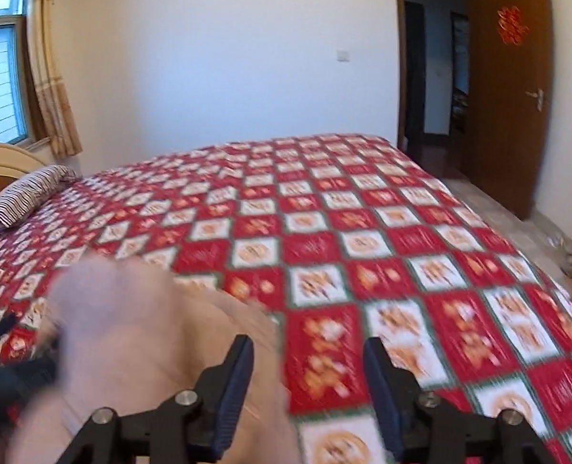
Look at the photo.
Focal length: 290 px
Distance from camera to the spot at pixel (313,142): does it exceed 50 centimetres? yes
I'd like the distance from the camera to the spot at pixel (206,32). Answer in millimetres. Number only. 1658
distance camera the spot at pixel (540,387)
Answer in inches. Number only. 8.1
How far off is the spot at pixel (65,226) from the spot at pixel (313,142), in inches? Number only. 39.3
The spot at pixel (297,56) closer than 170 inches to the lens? yes
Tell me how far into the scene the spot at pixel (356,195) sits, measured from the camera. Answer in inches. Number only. 26.7
